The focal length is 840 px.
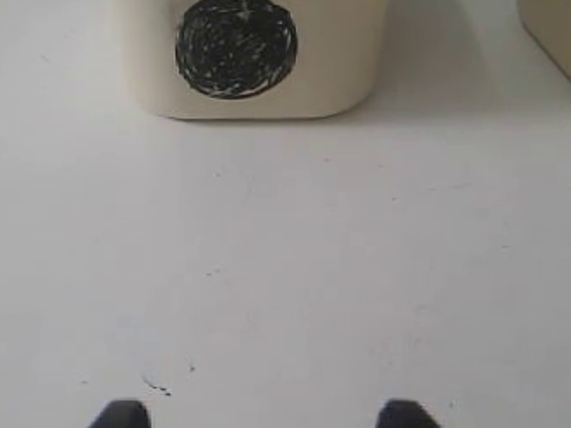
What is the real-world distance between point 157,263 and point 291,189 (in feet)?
0.293

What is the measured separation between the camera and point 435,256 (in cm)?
39.8

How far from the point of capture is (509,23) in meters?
0.619

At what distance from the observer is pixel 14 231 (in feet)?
1.361

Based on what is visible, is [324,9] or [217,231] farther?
[324,9]

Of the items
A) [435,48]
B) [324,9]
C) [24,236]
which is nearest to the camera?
[24,236]

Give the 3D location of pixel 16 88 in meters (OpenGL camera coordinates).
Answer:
(-0.172, 0.080, -0.538)

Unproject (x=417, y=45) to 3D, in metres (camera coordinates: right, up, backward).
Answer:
(0.090, 0.115, -0.588)

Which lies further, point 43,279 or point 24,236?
point 24,236

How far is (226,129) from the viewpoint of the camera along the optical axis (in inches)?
19.58

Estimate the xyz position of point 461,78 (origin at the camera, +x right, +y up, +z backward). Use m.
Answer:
(0.112, 0.087, -0.549)

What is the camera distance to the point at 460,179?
1.486ft

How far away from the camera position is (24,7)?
0.645 m

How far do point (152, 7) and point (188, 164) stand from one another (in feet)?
0.278

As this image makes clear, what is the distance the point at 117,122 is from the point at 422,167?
0.595 feet

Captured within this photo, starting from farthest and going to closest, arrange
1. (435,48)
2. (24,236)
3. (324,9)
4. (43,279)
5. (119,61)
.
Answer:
(435,48) > (119,61) > (324,9) > (24,236) > (43,279)

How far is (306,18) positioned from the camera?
45.3 centimetres

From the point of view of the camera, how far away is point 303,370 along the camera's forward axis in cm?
33.7

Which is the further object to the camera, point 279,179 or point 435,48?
point 435,48

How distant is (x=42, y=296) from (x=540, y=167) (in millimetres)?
268

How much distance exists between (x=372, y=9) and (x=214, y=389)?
241mm

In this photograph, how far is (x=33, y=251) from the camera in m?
0.400

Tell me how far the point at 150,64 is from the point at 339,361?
218mm
